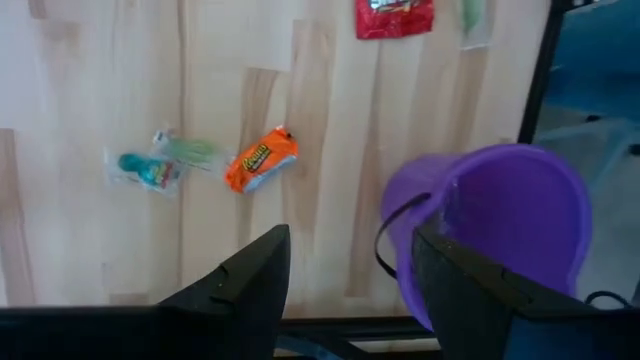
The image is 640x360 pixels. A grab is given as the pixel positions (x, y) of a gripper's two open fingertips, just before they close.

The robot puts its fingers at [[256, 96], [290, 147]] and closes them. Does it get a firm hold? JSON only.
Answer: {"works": false, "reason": "finger_hits_object"}

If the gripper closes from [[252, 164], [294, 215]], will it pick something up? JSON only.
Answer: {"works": false, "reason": "finger_hits_object"}

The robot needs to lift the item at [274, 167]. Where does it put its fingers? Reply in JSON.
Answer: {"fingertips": [[243, 137], [279, 183]]}

